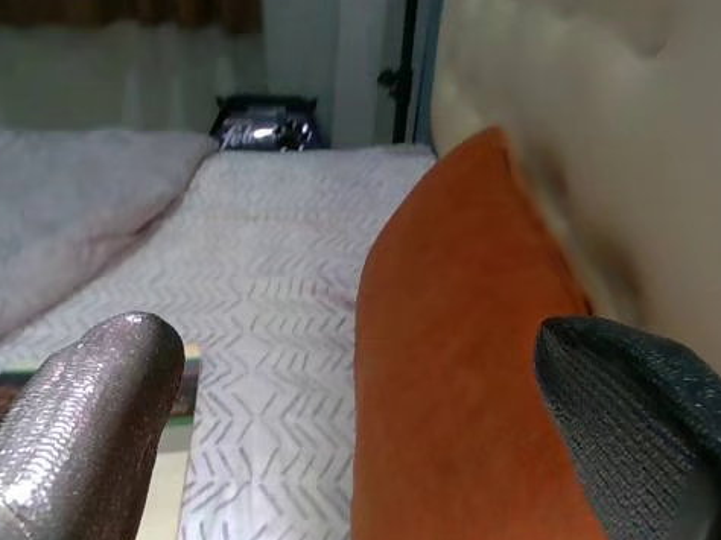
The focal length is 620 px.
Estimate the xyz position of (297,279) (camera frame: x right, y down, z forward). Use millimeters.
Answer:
(-81, 13, 777)

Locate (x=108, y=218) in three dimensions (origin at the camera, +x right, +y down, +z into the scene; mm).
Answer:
(-345, -70, 823)

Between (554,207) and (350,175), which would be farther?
(350,175)

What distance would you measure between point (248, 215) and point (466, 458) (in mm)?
667

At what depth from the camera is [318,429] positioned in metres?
0.543

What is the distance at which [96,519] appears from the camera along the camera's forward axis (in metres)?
0.064

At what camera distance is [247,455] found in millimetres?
511

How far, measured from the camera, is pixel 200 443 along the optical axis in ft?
1.708

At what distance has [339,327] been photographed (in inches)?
26.99

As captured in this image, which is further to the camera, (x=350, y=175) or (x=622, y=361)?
(x=350, y=175)

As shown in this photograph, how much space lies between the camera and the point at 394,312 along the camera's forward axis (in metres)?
0.493

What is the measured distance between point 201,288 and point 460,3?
1.896 feet

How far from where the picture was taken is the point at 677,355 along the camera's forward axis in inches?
3.26

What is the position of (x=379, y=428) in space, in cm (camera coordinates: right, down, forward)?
(1.2, 11.1, 42.7)

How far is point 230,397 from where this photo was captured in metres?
0.574

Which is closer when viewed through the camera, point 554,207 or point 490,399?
point 490,399

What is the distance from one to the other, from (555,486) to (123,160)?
37.42 inches

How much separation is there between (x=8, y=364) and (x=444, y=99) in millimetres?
763

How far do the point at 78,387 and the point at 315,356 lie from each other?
56.7cm

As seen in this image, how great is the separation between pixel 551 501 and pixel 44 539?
26.3 cm

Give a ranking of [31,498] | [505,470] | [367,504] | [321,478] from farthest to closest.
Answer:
1. [321,478]
2. [367,504]
3. [505,470]
4. [31,498]

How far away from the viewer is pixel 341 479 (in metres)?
0.497

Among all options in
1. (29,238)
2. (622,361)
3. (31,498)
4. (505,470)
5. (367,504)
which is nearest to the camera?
(31,498)
